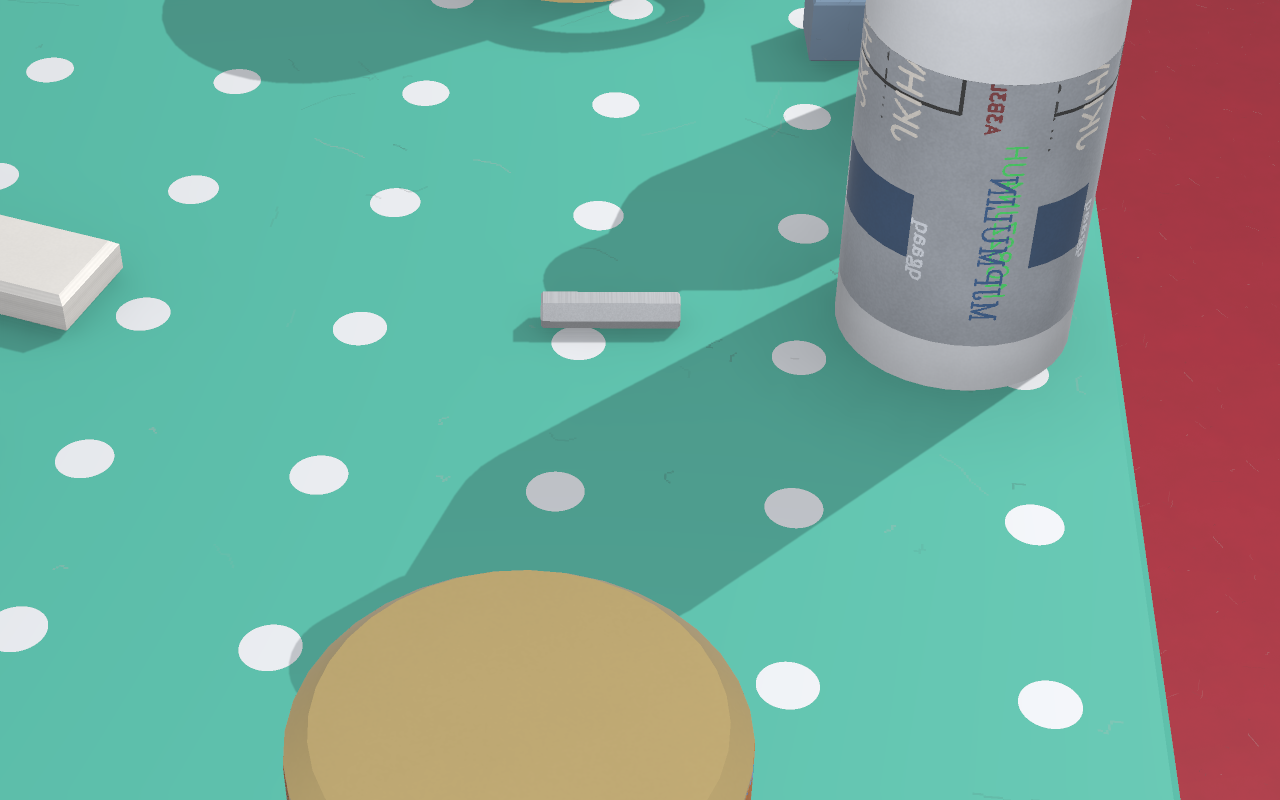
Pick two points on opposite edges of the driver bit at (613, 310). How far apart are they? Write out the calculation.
Actual size ≈ 3.7 cm
Opposite edges: (541, 310), (680, 310)
Size in pixels = 680 − 541 = 139 px
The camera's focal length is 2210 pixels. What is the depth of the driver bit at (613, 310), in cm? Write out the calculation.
Distance from the camera = focal length × actual size / size in pixels = 2210 × 3.7 / 139 = 58.8 cm
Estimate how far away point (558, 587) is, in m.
0.37
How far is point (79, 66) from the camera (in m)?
0.69
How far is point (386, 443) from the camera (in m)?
0.56
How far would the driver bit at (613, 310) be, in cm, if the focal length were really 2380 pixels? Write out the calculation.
Distance from the camera = focal length × actual size / size in pixels = 2380 × 3.7 / 139 = 63.4 cm
